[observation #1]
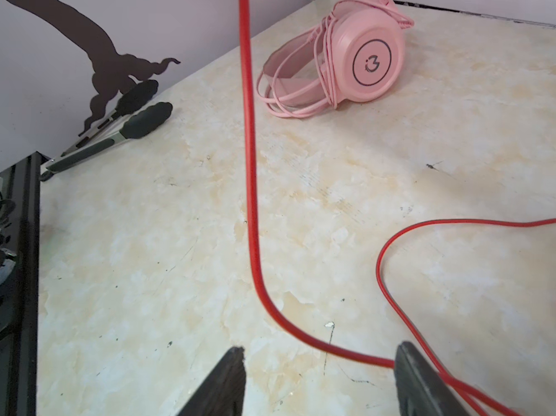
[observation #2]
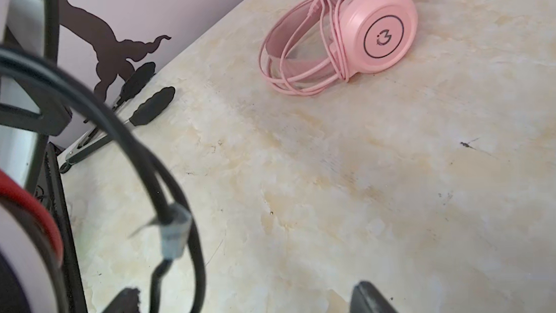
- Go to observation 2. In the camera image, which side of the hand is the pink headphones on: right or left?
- right
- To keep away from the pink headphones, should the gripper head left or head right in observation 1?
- left
